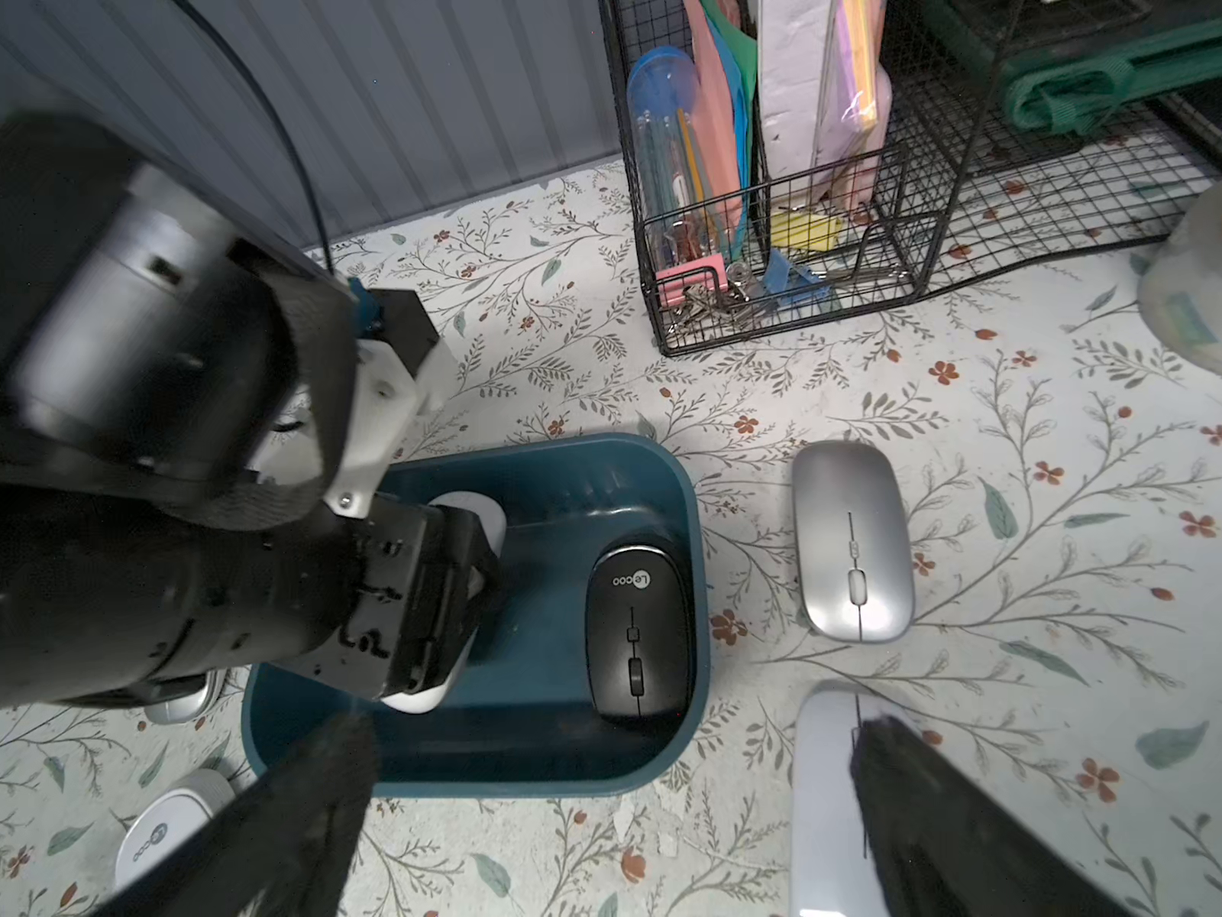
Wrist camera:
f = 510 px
The silver mouse at (851,533) is at a depth of 27.4 cm.
The length of the silver mouse at (851,533) is about 10.5 cm.
The dark teal storage box sits 28.6 cm from the camera.
The black mouse at (638,609) and the silver mouse at (851,533) sit about 12.0 cm from each other.
